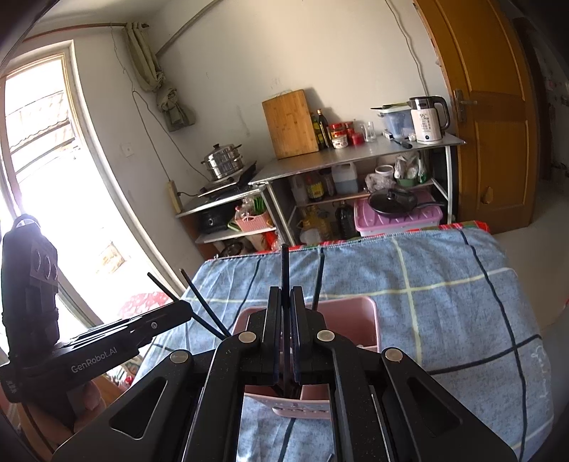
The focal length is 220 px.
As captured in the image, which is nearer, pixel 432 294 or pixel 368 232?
pixel 432 294

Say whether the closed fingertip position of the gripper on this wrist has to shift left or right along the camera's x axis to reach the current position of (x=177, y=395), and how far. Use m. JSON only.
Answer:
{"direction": "left", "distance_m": 0.033}

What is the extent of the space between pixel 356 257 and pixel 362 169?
1.147m

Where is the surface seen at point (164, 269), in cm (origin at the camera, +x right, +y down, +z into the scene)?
(-85.6, 22.5, 139.8)

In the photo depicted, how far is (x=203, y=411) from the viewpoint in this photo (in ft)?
0.137

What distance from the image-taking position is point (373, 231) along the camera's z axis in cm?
116.5

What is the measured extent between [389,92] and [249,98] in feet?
3.153

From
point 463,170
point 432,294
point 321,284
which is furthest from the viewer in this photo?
point 463,170

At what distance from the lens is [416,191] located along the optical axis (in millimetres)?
1213

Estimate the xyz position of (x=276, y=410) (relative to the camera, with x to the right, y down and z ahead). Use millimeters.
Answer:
(-9, 234, 230)

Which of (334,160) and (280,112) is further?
(280,112)

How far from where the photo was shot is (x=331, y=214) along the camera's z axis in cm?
160.8

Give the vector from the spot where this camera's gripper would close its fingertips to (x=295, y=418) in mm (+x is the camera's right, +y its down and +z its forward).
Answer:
(16, 205, 91)

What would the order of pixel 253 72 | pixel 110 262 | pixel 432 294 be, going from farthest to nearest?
pixel 110 262, pixel 253 72, pixel 432 294

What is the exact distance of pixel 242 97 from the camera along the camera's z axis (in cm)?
131.7

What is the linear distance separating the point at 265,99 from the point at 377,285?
4.728 ft

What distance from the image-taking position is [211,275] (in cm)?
57.8

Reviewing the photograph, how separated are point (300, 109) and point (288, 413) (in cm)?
148.4

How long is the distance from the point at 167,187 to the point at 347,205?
1297 millimetres

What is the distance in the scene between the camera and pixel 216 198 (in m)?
1.318

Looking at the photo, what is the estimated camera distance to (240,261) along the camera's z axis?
589 millimetres

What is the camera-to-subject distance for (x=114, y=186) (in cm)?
104.7

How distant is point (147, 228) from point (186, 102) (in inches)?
41.11

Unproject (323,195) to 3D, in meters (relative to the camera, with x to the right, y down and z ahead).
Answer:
(0.277, -0.297, 1.491)

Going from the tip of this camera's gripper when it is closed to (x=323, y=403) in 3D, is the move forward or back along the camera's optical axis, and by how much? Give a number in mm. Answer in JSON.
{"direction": "forward", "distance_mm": 25}

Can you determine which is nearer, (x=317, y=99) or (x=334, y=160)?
(x=334, y=160)

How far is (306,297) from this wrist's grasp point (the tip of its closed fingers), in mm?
288
